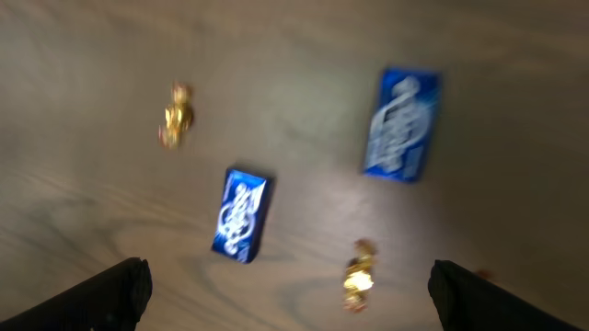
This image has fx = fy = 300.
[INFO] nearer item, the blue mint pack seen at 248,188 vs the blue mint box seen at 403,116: The blue mint box
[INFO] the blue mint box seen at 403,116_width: 0.039 meters
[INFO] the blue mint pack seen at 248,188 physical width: 0.038 meters
